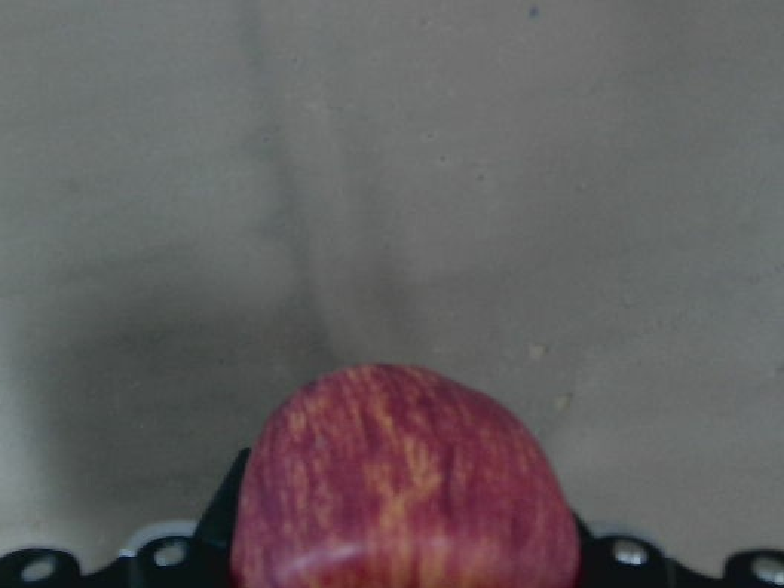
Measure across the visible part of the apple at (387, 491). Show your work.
Real size ≈ 5.1 cm
Edges: (241, 491), (560, 491)
Apparent size = 560 - 241 = 319 px
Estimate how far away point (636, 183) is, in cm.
14.7
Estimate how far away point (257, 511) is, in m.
0.11
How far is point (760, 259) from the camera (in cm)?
14.9
